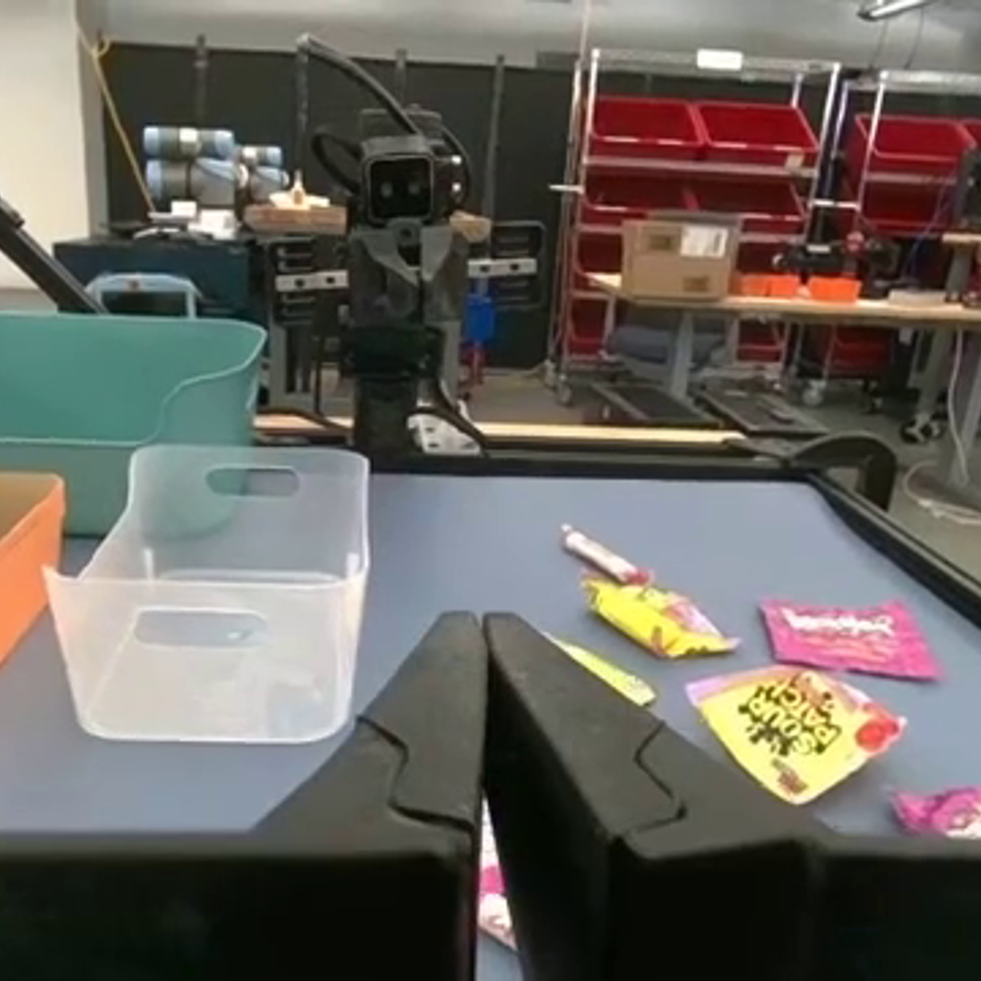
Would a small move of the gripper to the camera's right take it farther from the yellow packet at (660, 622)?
no
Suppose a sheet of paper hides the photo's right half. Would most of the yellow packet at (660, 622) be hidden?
yes
